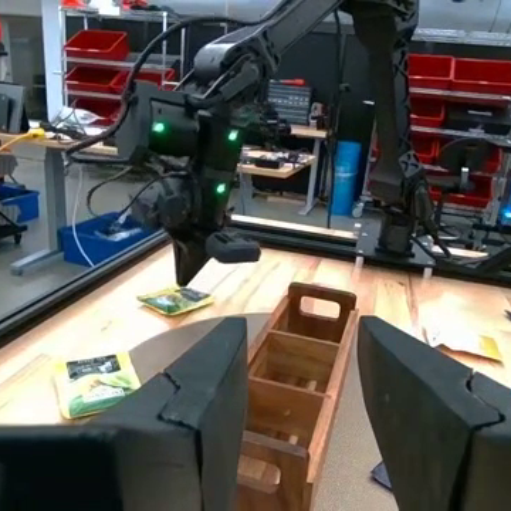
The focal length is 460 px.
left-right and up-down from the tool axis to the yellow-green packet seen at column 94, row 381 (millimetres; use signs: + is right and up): (-155, -174)
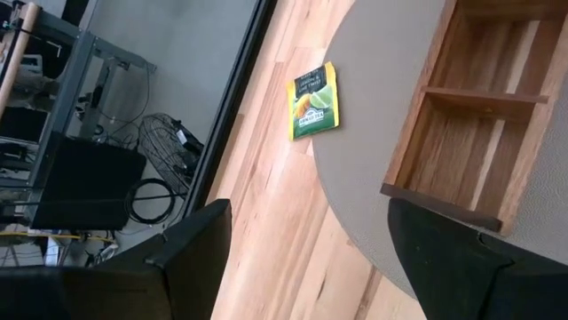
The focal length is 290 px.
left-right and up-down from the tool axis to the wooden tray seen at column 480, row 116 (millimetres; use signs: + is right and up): (+136, +15)
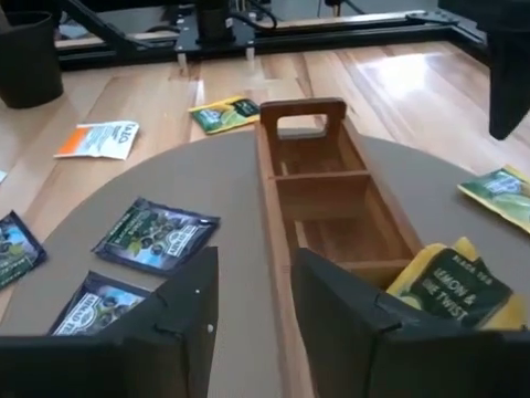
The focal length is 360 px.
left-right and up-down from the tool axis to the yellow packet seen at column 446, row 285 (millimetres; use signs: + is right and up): (+83, -31)
